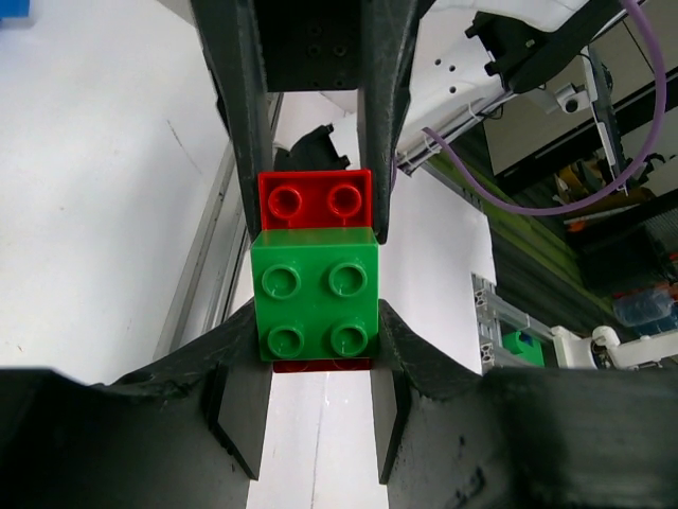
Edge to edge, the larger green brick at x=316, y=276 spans 0.03 meters.
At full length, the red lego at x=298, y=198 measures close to 0.03 meters.
